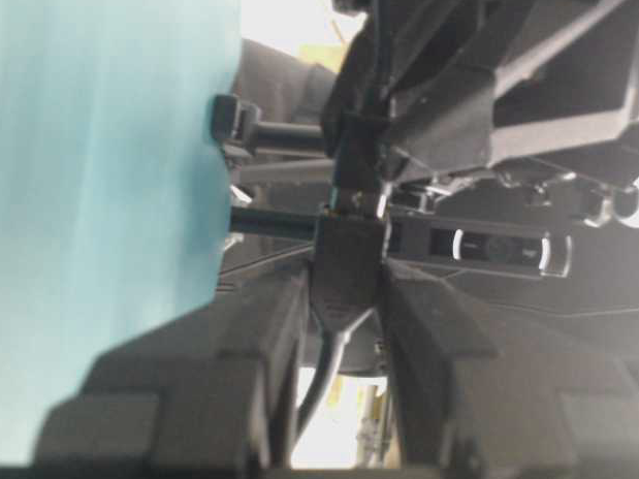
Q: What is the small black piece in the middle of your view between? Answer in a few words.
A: Your gripper's fingers
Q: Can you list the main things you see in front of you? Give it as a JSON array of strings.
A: ["black gripper fingers", "black piece between the fingers", "pale cable-like strip", "light blue surface", "dark mechanical parts with metal fittings", "black bar with two white curved marks"]
Q: How far does the point near (344, 268) lie from the point of view of this shot, in cm? Return JSON.
A: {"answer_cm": 15.9}
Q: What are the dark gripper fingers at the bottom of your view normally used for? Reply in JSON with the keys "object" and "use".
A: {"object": "gripper fingers", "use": "grasping and holding objects"}
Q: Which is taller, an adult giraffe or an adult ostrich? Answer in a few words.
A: An adult giraffe
